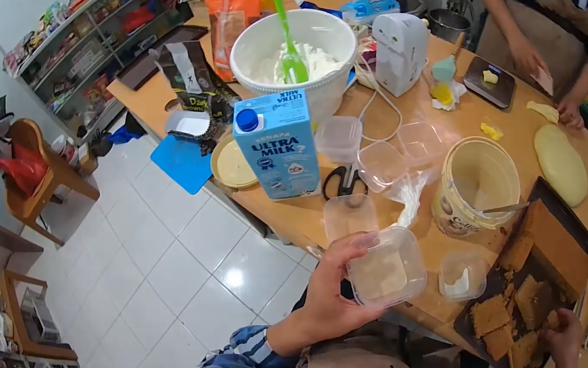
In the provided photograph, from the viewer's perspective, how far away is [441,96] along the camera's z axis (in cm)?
50.4

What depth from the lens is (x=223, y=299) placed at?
1.963 m

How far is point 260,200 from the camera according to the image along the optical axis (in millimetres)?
470

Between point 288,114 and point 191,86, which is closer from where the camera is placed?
point 288,114

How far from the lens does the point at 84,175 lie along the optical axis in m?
1.574

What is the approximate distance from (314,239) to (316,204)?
0.207 ft

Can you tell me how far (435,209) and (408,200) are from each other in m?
0.059

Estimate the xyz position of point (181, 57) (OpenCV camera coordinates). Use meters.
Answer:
(-0.224, -0.250, 0.443)

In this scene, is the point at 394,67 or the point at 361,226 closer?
the point at 361,226

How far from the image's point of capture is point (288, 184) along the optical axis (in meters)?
0.413

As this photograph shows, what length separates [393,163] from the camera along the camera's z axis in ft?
1.459

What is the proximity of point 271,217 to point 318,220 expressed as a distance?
0.084 meters

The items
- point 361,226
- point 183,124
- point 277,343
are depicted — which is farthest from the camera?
point 183,124

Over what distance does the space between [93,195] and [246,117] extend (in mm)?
1868

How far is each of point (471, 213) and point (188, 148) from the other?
559mm

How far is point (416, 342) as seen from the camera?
506 mm

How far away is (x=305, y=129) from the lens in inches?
12.06

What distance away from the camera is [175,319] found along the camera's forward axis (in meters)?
1.060

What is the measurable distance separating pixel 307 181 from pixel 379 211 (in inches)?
5.15

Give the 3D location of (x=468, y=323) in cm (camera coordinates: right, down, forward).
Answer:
(27.6, 22.2, 30.2)

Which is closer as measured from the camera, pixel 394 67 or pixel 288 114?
pixel 288 114

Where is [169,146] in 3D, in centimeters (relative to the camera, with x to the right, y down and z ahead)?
(-29.8, -8.9, 57.2)

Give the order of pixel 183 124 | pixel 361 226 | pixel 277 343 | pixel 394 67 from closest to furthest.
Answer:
1. pixel 277 343
2. pixel 361 226
3. pixel 394 67
4. pixel 183 124
